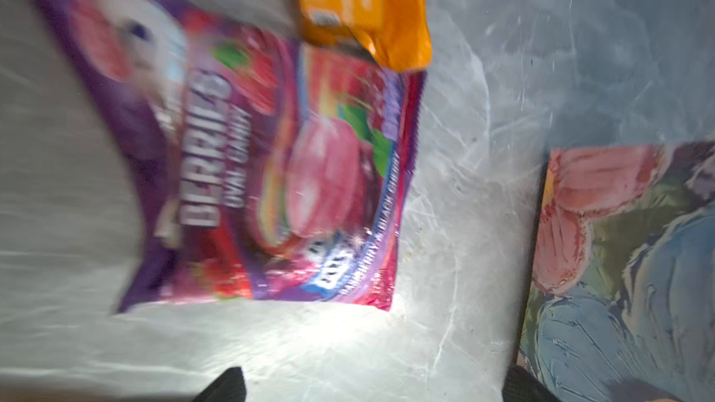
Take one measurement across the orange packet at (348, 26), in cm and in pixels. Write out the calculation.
Actual size ~ 6.4 cm
Edge pixels: (301, 26), (426, 26)
Size in the image = 426 - 301 = 125 px
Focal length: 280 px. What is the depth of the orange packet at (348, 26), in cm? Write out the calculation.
Depth = focal length * actual size / size in the image = 280 * 6.4 / 125 = 14.3 cm
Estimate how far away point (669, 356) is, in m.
0.14
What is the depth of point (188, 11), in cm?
10.7
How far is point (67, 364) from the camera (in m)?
0.13
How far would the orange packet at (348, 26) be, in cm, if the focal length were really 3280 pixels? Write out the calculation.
Depth = focal length * actual size / size in the image = 3280 * 6.4 / 125 = 167.9 cm
